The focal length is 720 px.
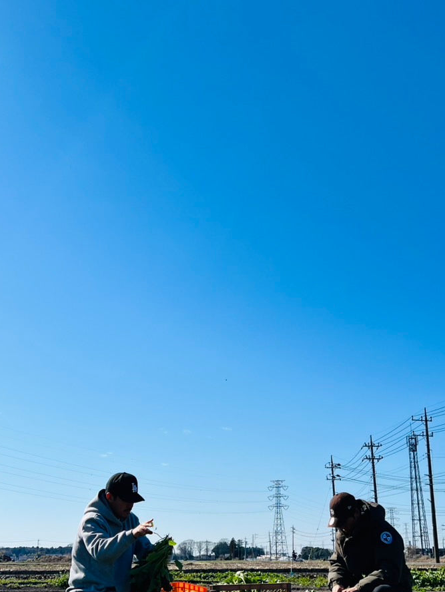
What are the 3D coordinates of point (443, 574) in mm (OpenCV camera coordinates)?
(9244, 11703, 29899)

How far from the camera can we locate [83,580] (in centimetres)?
770

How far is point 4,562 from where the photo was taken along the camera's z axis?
68.1m

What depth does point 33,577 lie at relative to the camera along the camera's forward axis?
114 feet

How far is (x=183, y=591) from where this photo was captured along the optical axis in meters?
10.8

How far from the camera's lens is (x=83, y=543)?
7.71 m

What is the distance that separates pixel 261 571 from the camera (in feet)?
133

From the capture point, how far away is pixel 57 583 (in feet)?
87.1

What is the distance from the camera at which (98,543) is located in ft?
24.5

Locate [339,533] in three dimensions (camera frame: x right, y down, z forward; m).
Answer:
(1.48, 3.02, 9.06)

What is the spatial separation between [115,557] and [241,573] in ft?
19.7

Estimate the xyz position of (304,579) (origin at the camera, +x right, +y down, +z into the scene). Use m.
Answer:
(3.12, 10.83, 27.30)

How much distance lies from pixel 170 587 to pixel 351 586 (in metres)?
2.52

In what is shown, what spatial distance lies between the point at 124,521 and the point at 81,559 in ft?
1.99

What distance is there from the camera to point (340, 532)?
9.01m

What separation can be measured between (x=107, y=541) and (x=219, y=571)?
3161 centimetres

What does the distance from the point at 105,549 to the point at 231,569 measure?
3757 centimetres
